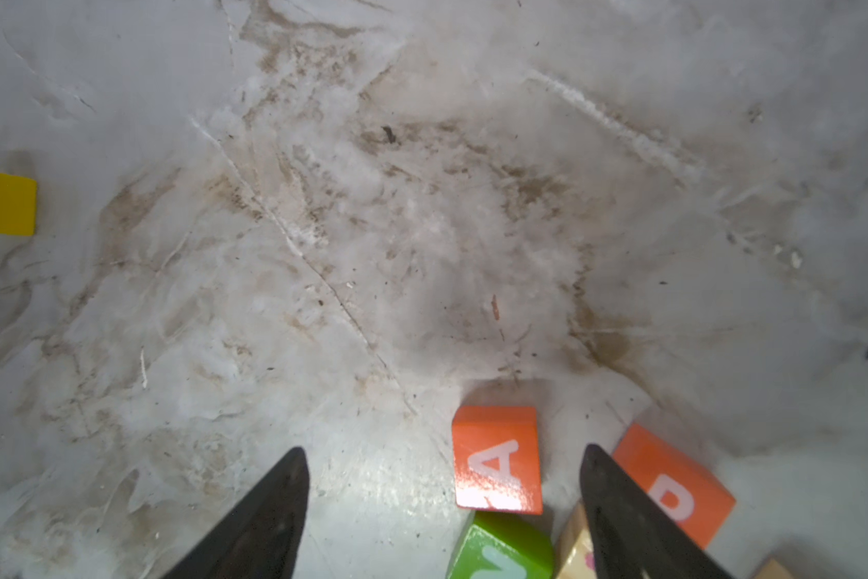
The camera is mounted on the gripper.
For the gripper to line up with the wood block at (x=674, y=479), what vertical move in the gripper's frame is needed?
That's 0.6 inches down, gripper frame.
Does the wood block at (x=674, y=479) sit on the left-hand side of the gripper in this picture?
No
The wood block at (x=674, y=479) — how far ahead of the fingertips along the approach axis?
0.3 inches forward.
